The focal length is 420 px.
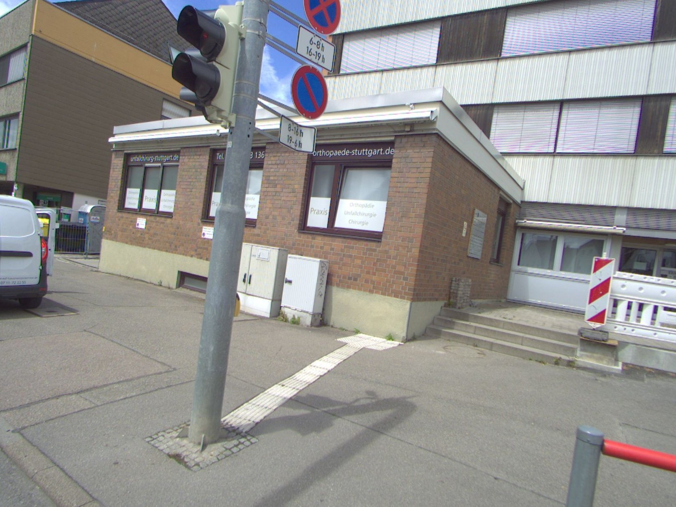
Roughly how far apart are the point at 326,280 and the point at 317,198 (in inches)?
69.3

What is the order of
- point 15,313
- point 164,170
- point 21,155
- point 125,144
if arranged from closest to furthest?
point 15,313
point 164,170
point 125,144
point 21,155

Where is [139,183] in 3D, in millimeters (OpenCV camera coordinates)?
(-6532, -2218, 13420)

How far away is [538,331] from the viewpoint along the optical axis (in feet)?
24.7

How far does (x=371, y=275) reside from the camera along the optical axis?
7.74 m

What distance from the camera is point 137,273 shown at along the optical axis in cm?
1208

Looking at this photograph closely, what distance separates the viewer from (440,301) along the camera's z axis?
27.5ft

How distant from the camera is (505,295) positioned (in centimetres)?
1308

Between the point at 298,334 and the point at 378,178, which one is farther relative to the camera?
the point at 378,178

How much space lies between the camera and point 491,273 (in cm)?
1139

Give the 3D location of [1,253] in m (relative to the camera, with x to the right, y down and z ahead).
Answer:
(-4.91, -0.01, 5.83)

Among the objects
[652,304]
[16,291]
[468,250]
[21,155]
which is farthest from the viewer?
[21,155]

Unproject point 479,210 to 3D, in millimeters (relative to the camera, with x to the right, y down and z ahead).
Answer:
(3229, -949, 9787)

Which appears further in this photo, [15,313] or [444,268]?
[444,268]

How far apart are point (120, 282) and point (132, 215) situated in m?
2.11

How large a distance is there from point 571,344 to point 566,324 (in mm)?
2267

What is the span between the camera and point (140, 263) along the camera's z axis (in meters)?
12.0

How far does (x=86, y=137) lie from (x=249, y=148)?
2147 cm

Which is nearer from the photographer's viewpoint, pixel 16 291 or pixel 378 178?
pixel 16 291

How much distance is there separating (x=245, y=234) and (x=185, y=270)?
8.43 meters

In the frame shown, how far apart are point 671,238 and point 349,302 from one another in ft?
30.3

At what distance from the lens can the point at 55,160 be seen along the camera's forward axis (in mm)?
19142

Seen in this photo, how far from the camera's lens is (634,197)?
1202 cm
